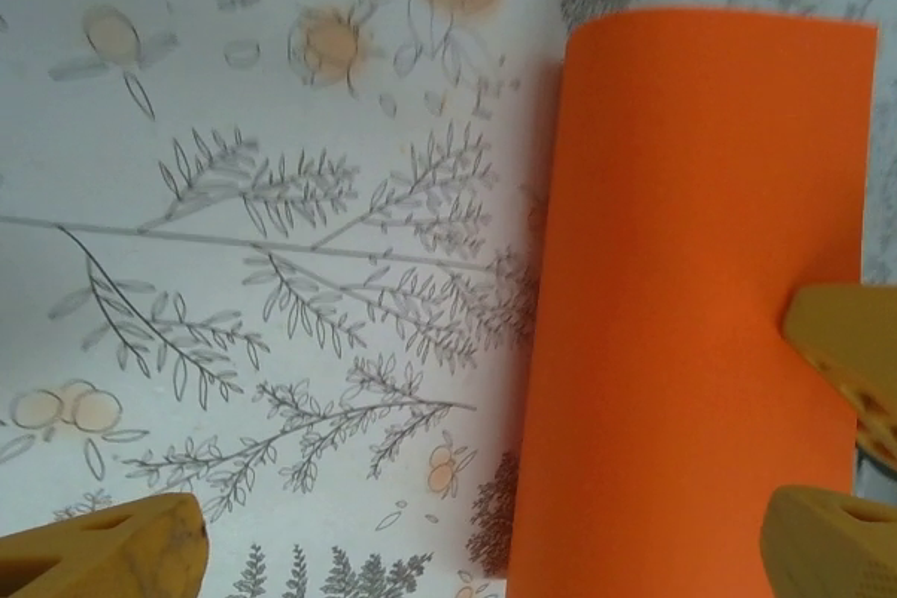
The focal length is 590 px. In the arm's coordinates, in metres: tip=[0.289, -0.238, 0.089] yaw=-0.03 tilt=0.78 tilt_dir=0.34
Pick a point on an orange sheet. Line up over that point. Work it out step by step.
Orange sheet: pixel (707, 196)
Going straight down, the gripper lands at: (274, 397)
Offset right in the image ≈ 0.099 m
Offset up in the image ≈ 0.049 m
Image right, in the arm's axes = (cos(yaw), sin(yaw)) = (cos(-0.03), sin(-0.03)) = (1.000, -0.030)
Image up, in the arm's axes = (-sin(yaw), cos(yaw)) = (0.030, 1.000)
Move = offset right × image right + offset up × image up = 0.099 × (1.000, -0.030) + 0.049 × (0.030, 1.000) = (0.100, 0.046) m
Goal = tip + move = (0.289, -0.238) + (0.100, 0.046) = (0.389, -0.192) m
Length of the move = √(0.100² + 0.046²) = 0.110 m
Lined up before the move (within 0.02 m)? 0.110 ≥ 0.02, so no
